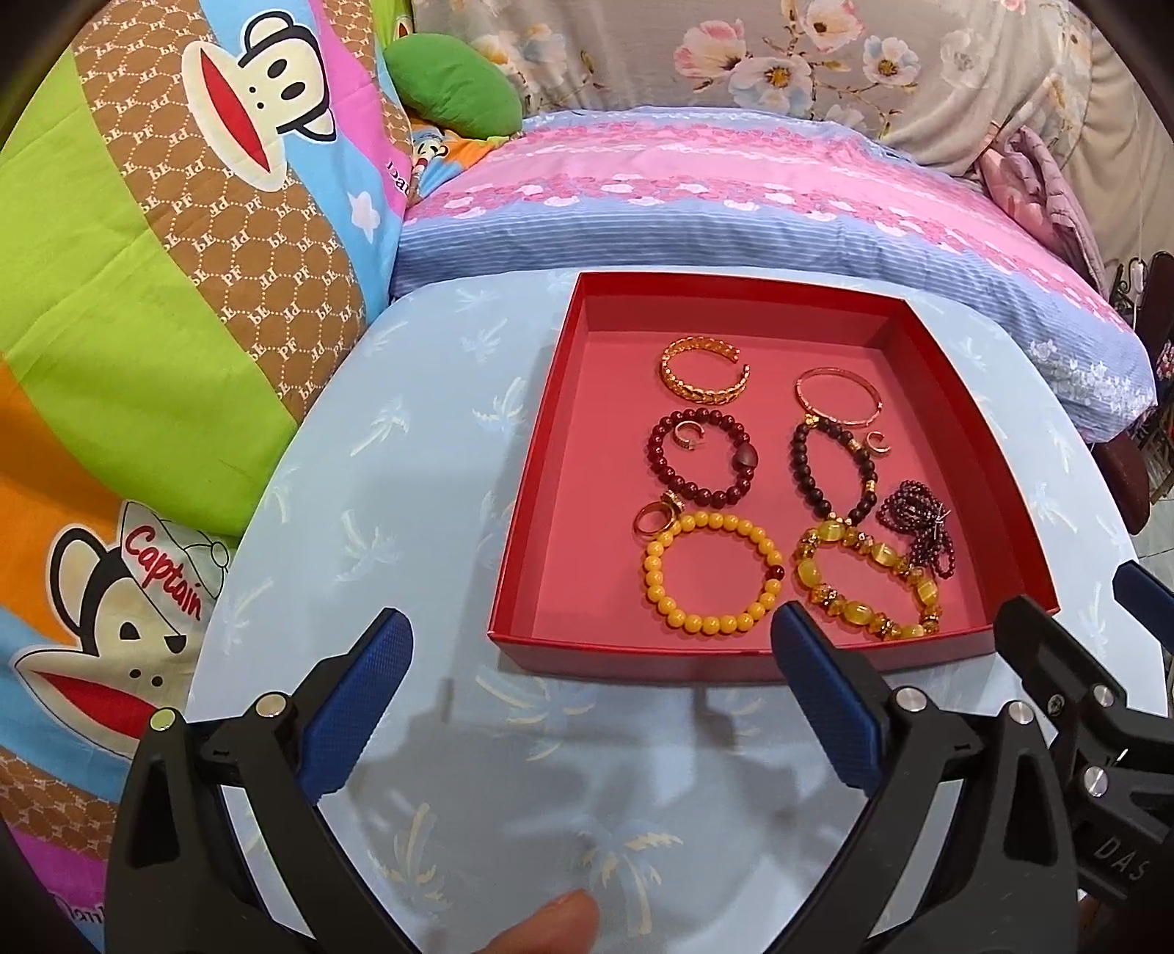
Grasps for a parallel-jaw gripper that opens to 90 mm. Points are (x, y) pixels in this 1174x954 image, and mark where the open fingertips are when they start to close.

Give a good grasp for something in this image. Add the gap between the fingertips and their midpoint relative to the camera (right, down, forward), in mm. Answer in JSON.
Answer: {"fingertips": [[645, 364], [763, 380]], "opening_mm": 78, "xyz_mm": [75, -67, 277]}

